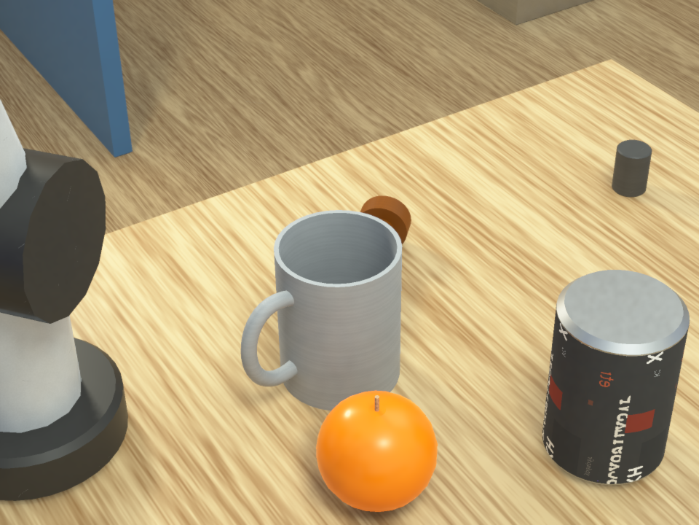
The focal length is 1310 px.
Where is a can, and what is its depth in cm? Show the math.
Pixel: (613, 375)
Edges: (603, 484), (627, 270)
Apparent size = sqrt((627 - 603)^2 + (484 - 270)^2) = 215 px
Actual size ≈ 12.6 cm
Depth = focal length * actual size / apparent size = 1310 * 12.6 / 215 = 76.8 cm
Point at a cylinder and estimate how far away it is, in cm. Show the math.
Pixel: (631, 168)
Edges: (628, 196), (635, 140)
Apparent size = sqrt((635 - 628)^2 + (196 - 140)^2) = 56 px
Actual size ≈ 4.3 cm
Depth = focal length * actual size / apparent size = 1310 * 4.3 / 56 = 100.6 cm
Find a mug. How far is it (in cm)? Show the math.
Pixel: (332, 319)
Edges: (319, 408), (323, 211)
Apparent size = sqrt((323 - 319)^2 + (408 - 211)^2) = 197 px
Actual size ≈ 12.4 cm
Depth = focal length * actual size / apparent size = 1310 * 12.4 / 197 = 82.5 cm
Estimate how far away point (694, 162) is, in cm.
105.2
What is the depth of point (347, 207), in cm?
100.8
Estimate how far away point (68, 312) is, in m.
0.726
